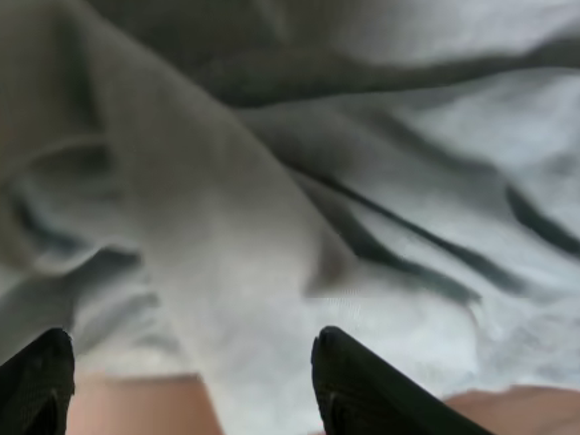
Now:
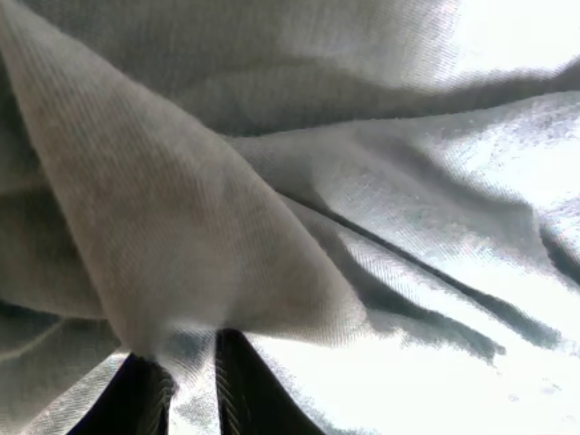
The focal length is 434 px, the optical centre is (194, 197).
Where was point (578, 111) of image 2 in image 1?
[537, 85]
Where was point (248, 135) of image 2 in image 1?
[251, 106]
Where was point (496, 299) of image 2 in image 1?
[471, 252]
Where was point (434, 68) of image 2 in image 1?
[412, 48]
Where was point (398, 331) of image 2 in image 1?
[383, 277]
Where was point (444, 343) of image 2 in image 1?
[422, 289]
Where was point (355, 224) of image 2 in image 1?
[340, 183]
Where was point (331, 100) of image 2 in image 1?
[321, 75]
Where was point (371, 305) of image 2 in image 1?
[357, 253]
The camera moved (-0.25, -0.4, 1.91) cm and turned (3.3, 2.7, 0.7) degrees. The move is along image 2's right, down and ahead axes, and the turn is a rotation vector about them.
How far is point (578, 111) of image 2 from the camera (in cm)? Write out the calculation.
Match in image 1: (537, 85)
Lens distortion: too large to triangulate
Depth by eye ≈ 9.9 cm
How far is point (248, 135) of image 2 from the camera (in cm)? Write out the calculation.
Match in image 1: (251, 106)
Lens distortion: small
Without the rotation = (251, 106) rotated by (-3.3, -2.7, -0.7) degrees = (229, 132)
Parallax in x = 229 − 248 = -19 px
Pixels from centre = 229 − 194 = 35 px
Depth = (focal length × move right − pixels from centre × move ahead) ÷ parallax = (434 × (-0.25) − 35 × 1.91) ÷ (-19) = (-108.5 − 66.85) ÷ (-19) = -175.35 ÷ (-19) = 9.2 cm
